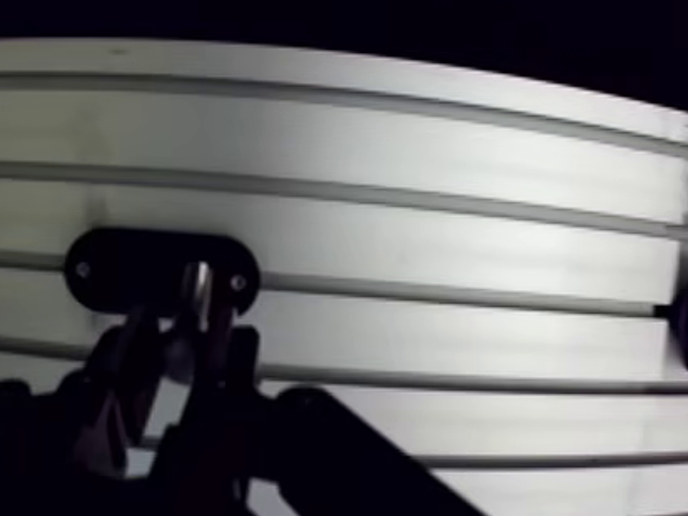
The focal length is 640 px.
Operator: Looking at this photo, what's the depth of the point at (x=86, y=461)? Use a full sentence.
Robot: From the viewpoint of this photo, the point at (x=86, y=461) is 111 mm away.
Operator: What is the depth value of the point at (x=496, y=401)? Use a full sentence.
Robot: The point at (x=496, y=401) appears at a camera distance of 358 mm.
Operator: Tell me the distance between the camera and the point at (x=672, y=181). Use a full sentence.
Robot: The point at (x=672, y=181) is at a depth of 350 mm.
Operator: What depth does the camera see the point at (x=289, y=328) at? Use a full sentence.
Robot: In camera coordinates, the point at (x=289, y=328) has a depth of 340 mm.
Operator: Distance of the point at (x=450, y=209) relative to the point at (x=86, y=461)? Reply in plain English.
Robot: Straight-line distance, the point at (x=86, y=461) to the point at (x=450, y=209): 263 mm.
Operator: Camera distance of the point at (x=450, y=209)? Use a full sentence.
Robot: The estimated depth of the point at (x=450, y=209) from the camera is 343 mm.
